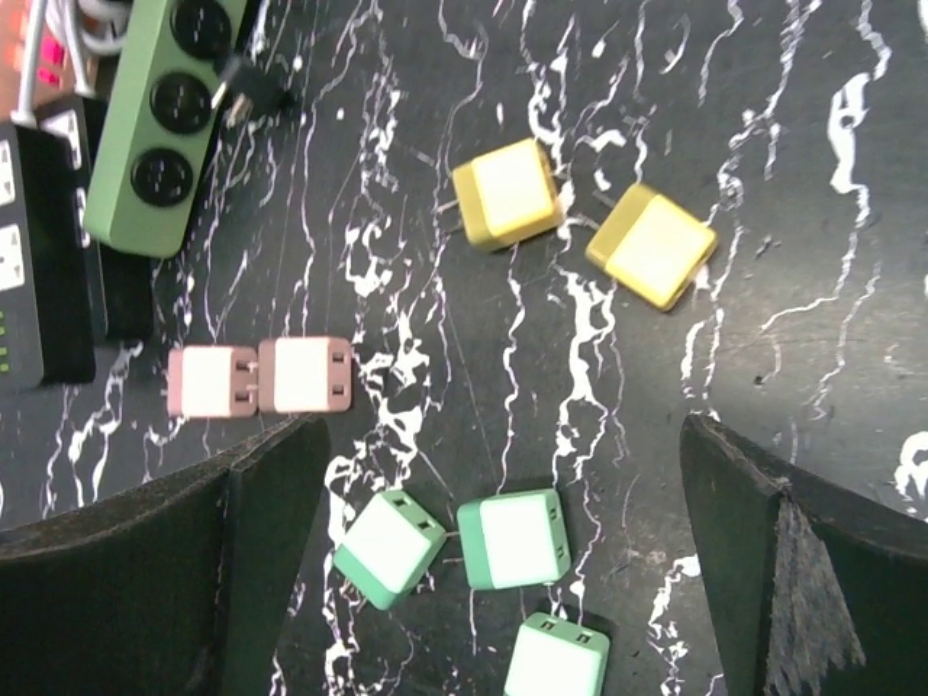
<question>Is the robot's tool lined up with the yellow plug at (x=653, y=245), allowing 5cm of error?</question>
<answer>Nope</answer>
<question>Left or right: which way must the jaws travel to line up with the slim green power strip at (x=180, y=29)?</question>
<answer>Left</answer>
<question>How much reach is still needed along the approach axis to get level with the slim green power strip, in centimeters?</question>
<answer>28.7cm</answer>
